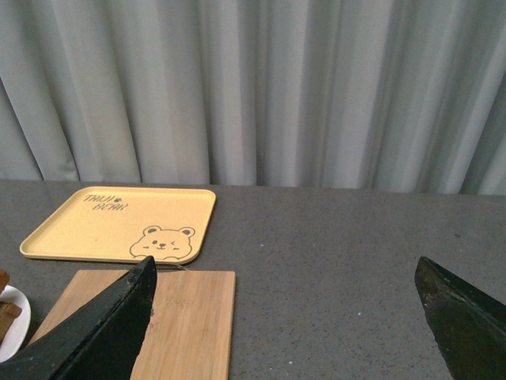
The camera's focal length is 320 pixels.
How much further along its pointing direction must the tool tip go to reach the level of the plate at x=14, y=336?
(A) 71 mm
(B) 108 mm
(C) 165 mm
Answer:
C
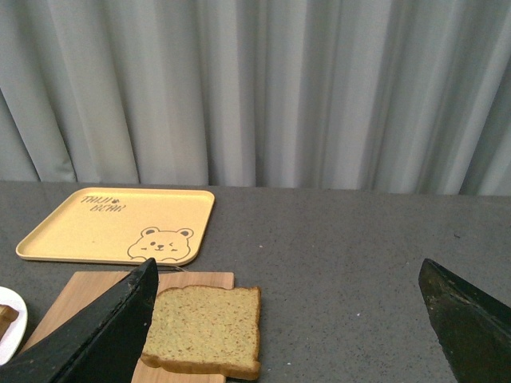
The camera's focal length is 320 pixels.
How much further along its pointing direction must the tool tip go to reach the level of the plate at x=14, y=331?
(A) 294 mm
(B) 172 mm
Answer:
B
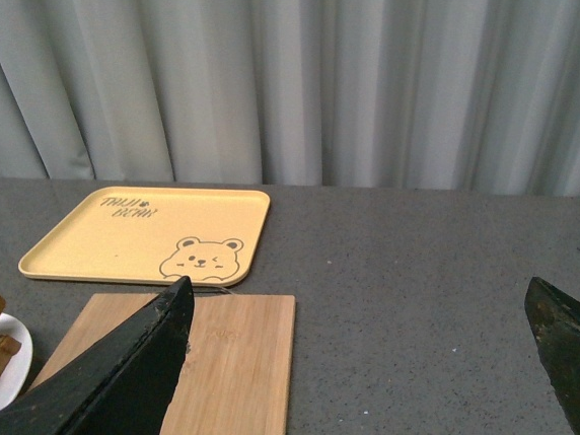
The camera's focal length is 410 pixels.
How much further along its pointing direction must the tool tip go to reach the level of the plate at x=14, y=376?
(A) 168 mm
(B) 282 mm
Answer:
A
